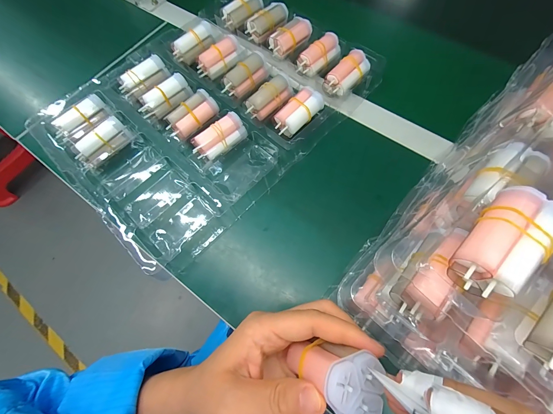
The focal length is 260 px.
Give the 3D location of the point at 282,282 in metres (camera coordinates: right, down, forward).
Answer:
(0.007, 0.080, 0.275)

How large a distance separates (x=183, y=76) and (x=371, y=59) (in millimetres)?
256

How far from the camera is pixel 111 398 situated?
0.632 feet

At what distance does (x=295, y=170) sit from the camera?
1.055 feet

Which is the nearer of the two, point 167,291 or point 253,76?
point 253,76

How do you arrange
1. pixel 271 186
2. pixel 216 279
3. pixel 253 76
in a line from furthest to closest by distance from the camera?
pixel 253 76 > pixel 271 186 > pixel 216 279

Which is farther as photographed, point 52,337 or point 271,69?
point 52,337

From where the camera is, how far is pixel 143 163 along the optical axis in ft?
1.087

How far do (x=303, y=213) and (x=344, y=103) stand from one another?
0.556ft

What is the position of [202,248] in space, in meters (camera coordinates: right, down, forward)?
(-0.082, 0.046, 0.286)

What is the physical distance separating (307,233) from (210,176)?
13.7 cm

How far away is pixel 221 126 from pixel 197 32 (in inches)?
6.82

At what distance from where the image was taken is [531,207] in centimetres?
14.9

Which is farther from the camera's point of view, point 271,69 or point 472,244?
point 271,69

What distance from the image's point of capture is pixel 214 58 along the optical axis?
0.361 m

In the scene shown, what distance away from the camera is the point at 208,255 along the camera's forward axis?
286 millimetres

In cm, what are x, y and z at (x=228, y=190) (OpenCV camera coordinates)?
(-5.9, -2.0, 31.5)

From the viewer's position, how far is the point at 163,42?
37.4cm

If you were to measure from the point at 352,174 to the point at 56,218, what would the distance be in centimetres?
104.9

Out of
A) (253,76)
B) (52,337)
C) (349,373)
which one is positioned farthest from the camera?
(52,337)

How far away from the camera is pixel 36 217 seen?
2.860 feet

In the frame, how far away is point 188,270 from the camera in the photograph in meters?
0.280

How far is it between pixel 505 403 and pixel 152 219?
31.5 centimetres
